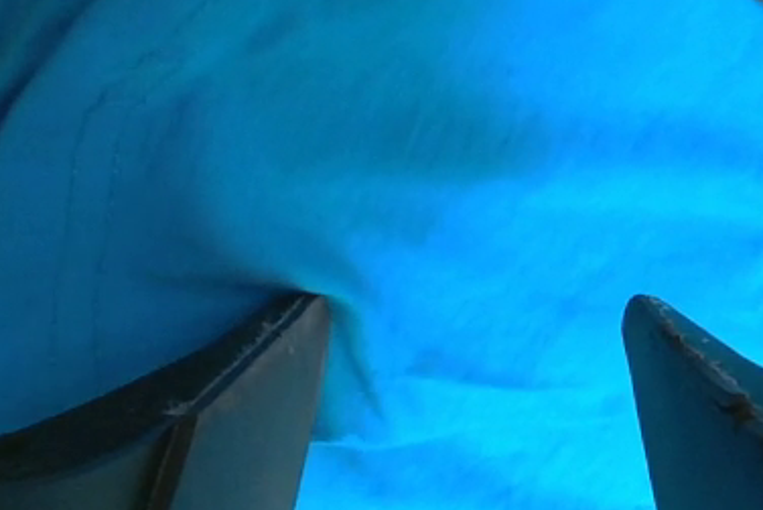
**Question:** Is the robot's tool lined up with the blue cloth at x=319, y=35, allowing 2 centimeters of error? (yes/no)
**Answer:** No.

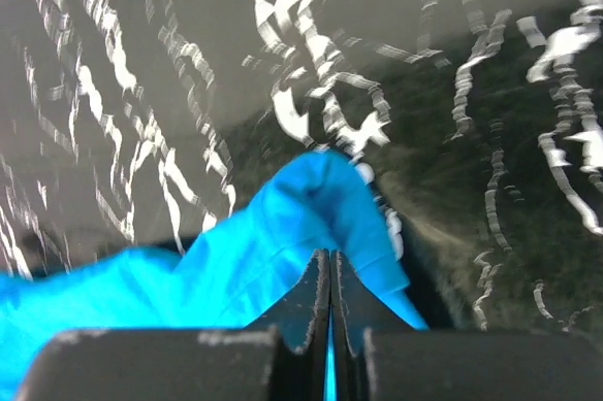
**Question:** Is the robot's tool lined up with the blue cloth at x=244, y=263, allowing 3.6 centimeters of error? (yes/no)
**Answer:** No.

